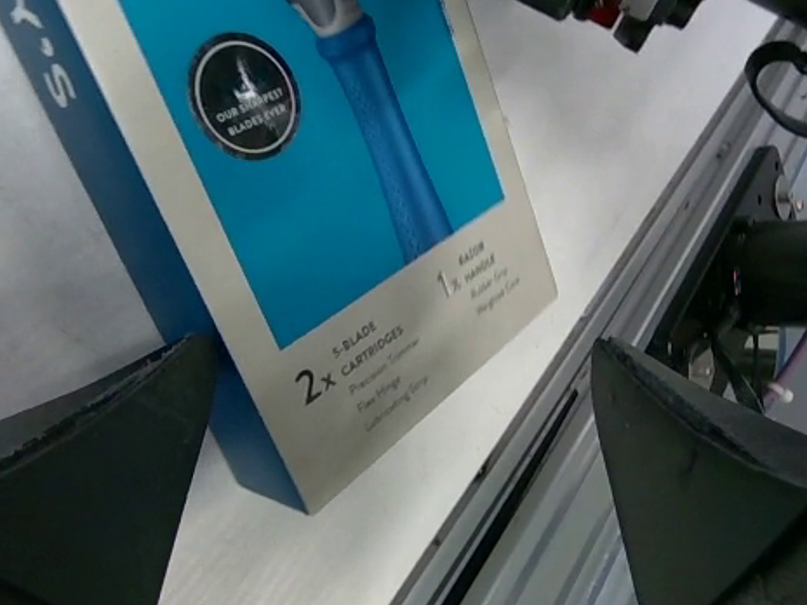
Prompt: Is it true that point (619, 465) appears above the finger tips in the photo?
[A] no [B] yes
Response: [A] no

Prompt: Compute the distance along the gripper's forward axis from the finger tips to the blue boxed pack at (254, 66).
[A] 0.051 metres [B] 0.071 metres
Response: [A] 0.051 metres

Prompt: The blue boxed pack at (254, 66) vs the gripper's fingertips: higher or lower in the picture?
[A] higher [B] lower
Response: [A] higher

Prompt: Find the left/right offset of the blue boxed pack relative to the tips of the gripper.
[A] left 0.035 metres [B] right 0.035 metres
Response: [A] left 0.035 metres

